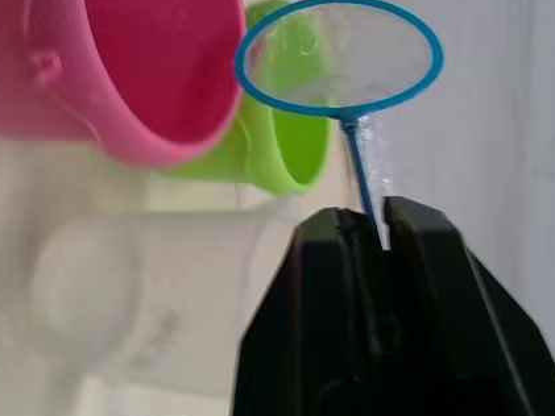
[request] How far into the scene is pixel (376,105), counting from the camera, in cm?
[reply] Roughly 16.4 cm from the viewpoint.
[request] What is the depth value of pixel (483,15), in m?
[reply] Roughly 0.694 m.
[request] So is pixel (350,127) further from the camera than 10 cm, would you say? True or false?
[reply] true
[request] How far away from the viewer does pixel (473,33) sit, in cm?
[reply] About 70.5 cm from the camera.
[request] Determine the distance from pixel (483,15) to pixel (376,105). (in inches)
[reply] It comes to 25.0 in.
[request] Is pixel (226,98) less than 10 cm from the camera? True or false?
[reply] false
